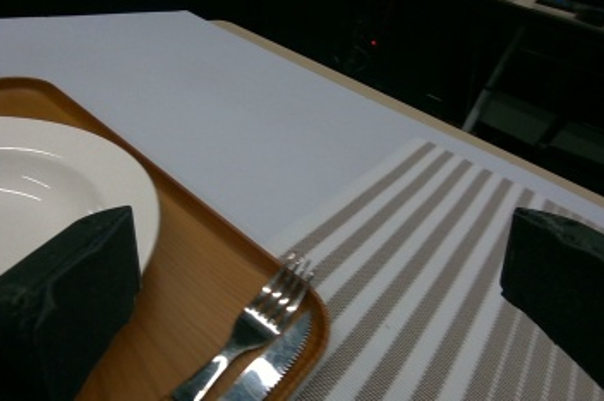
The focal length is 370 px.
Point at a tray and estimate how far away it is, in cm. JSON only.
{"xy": [210, 269], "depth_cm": 23.4}
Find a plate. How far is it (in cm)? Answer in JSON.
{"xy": [23, 173], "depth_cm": 24.9}
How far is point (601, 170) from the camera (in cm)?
92.3
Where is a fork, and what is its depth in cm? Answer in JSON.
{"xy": [266, 312], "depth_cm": 21.3}
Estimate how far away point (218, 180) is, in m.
0.312
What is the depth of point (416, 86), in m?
1.881
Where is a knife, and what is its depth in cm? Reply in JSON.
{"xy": [266, 369], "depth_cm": 18.8}
